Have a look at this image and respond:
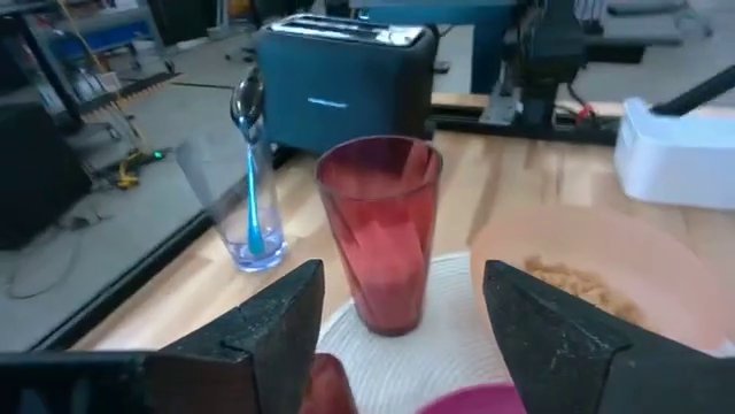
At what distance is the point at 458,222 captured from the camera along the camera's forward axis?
45.1 centimetres

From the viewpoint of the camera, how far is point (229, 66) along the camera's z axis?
4.23 metres

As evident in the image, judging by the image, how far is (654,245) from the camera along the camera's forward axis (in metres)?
0.31

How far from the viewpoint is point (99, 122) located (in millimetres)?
2944

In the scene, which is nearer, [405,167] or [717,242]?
[405,167]

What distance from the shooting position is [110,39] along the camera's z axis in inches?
140.19

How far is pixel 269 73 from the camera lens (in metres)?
0.51

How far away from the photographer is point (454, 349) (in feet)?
1.03

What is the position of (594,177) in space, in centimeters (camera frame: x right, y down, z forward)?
(30.2, -4.5, 50.0)

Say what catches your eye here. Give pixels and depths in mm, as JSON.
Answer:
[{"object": "teal-handled spoon", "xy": [252, 173], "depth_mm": 354}]

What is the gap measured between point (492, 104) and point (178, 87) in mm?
3923

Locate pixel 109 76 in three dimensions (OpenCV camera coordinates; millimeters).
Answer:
(-2364, -1214, 3332)

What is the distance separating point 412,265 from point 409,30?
368 millimetres

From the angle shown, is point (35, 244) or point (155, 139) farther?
point (155, 139)

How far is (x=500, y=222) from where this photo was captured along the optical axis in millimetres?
346

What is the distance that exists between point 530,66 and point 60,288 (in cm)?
203.3

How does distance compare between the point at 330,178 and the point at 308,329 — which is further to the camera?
the point at 330,178

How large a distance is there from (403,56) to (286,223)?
0.826 feet
